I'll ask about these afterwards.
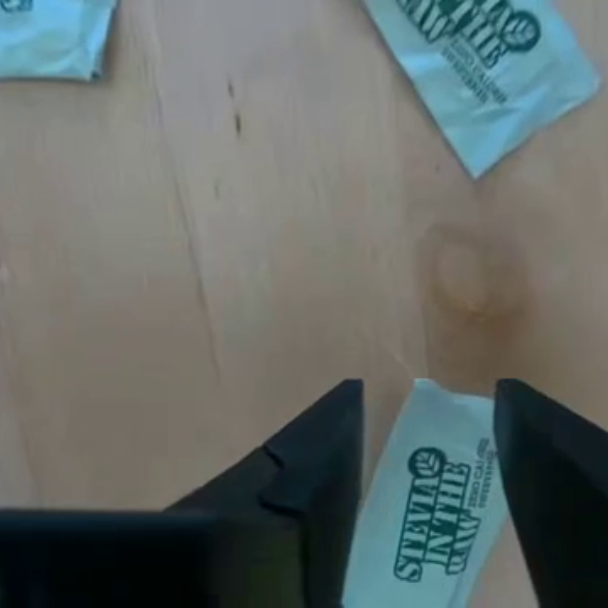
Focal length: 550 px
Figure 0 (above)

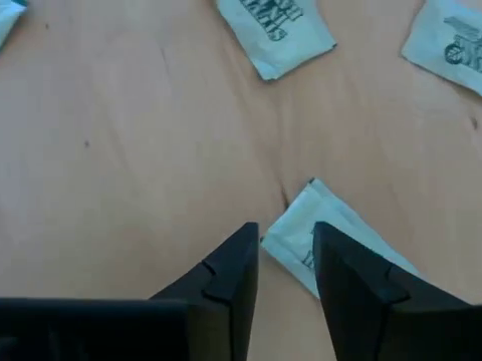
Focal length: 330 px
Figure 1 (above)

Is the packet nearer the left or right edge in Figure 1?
Right
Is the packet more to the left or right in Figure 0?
Right
